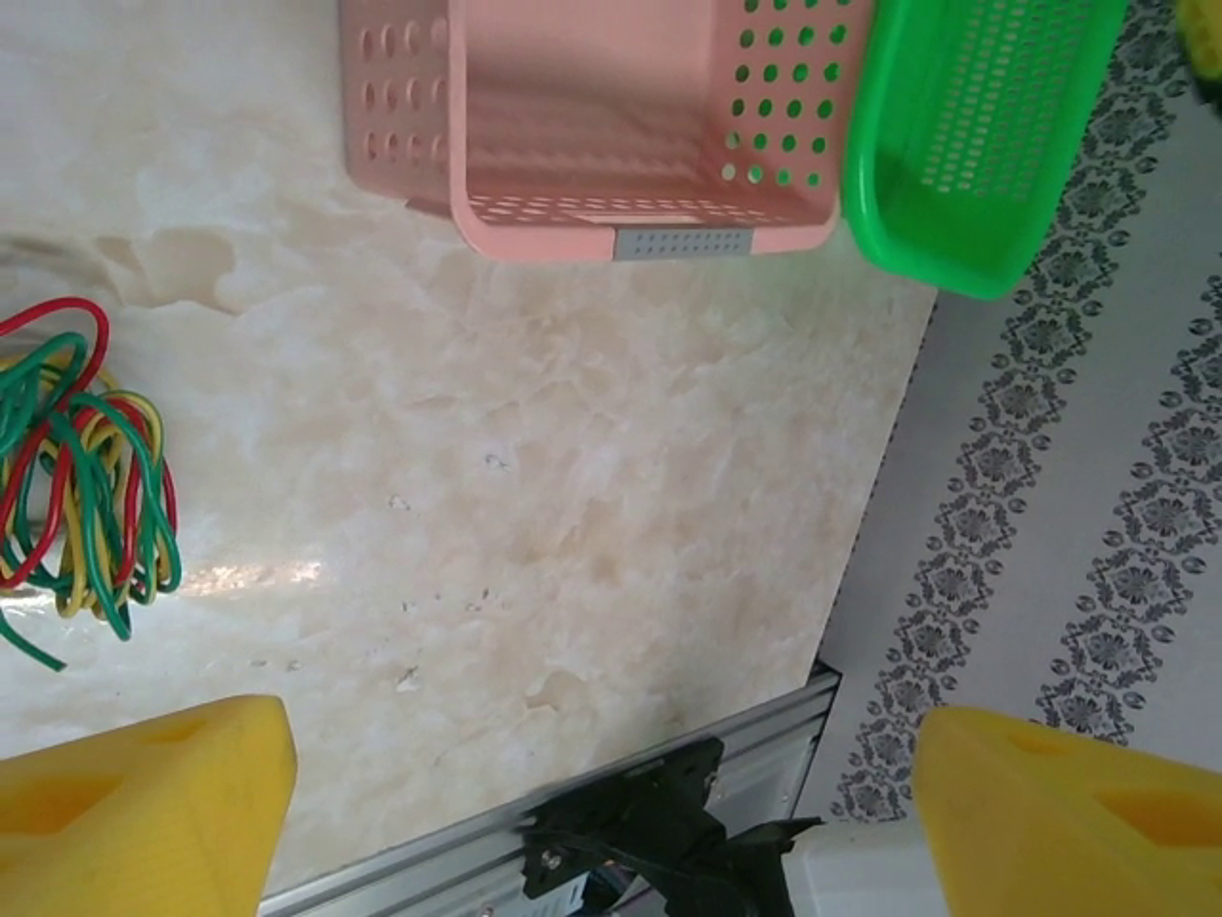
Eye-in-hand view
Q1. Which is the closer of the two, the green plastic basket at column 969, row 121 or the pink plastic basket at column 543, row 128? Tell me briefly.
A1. It's the pink plastic basket.

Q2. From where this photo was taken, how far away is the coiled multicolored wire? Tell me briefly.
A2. The depth is 21.4 centimeters.

